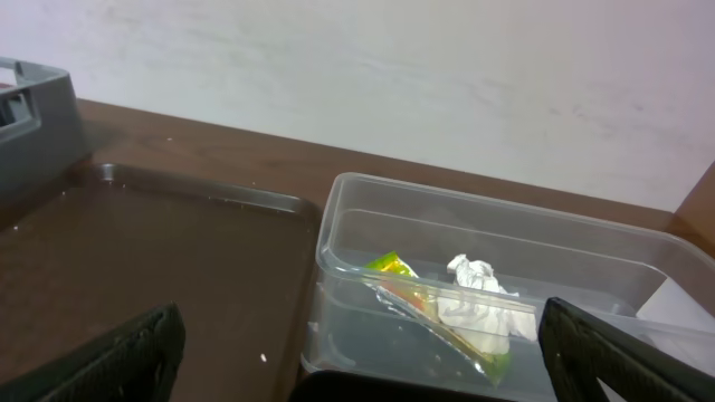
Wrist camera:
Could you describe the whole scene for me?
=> A clear plastic container sits on a brown surface, with a crumpled white item and a shiny green, yellow and red wrapper inside it. To its left is a dark brown tray, with part of a grey plastic container at the far edge. A pale wall fills the background, and two dark gripper fingers reach in from the lower corners.
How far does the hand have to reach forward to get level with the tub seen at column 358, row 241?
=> Approx. 9.1 inches.
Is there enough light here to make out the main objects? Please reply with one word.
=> Yes
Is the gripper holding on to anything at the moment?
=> No, there is nothing between its two dark fingers that it appears to be holding.
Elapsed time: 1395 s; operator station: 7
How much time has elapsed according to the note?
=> The elapsed time is 1395 seconds.
